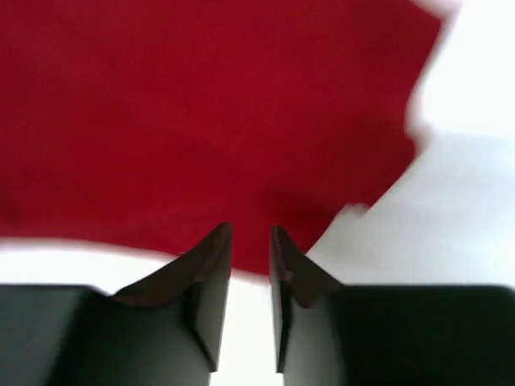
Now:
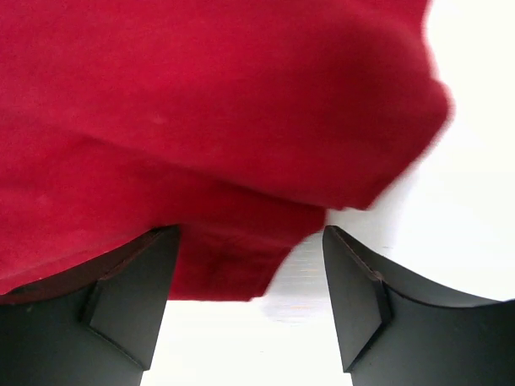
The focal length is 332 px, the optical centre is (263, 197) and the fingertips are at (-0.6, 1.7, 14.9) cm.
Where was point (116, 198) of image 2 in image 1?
[210, 184]
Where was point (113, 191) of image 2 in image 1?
[208, 179]
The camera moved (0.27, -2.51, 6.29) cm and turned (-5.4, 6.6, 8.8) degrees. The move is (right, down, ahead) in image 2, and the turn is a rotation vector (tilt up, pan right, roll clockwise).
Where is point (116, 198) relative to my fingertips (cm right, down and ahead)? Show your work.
In image 1: (210, 184)
Lens distortion: small
With the camera's turn undone = (210, 184) rotated by (5.4, -6.6, -8.8) degrees = (166, 163)
Shift in x = 166 - 116 = 50 px
Pixels from centre = 166 - 263 = -97 px
Depth = (focal length * move right - pixels from centre * move ahead) / shift = (332 * 0.27 - (-97) * 6.29) / 50 = (89.64 - (-610.13)) / 50 = 699.77 / 50 = 14.0 cm
Right of the camera = (x - centre x) * depth / focal length = (116 - 263) * 14.0 / 332 = -6.2 cm
Down from the camera = (y - centre y) * depth / focal length = (198 - 197) * 14.0 / 332 = 0.0 cm
Offset = (right, down, depth) - fingertips = (-6.2, 0.0, 14.0) - (-0.6, 1.7, 14.9) = (-5.6, -1.7, -0.9) cm
Would closing now pinch that exact spot? no
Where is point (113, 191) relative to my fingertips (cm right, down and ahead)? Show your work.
In image 1: (208, 179)
Lens distortion: small
With the camera's turn undone = (208, 179) rotated by (5.4, -6.6, -8.8) degrees = (163, 159)
Shift in x = 163 - 113 = 50 px
Pixels from centre = 163 - 263 = -100 px
Depth = (focal length * move right - pixels from centre * move ahead) / shift = (332 * 0.27 - (-100) * 6.29) / 50 = (89.64 - (-629)) / 50 = 718.64 / 50 = 14.4 cm
Right of the camera = (x - centre x) * depth / focal length = (113 - 263) * 14.4 / 332 = -6.5 cm
Down from the camera = (y - centre y) * depth / focal length = (191 - 197) * 14.4 / 332 = -0.3 cm
Offset = (right, down, depth) - fingertips = (-6.5, -0.3, 14.4) - (-0.6, 1.7, 14.9) = (-5.9, -2.0, -0.5) cm
Would closing now pinch that exact spot? no
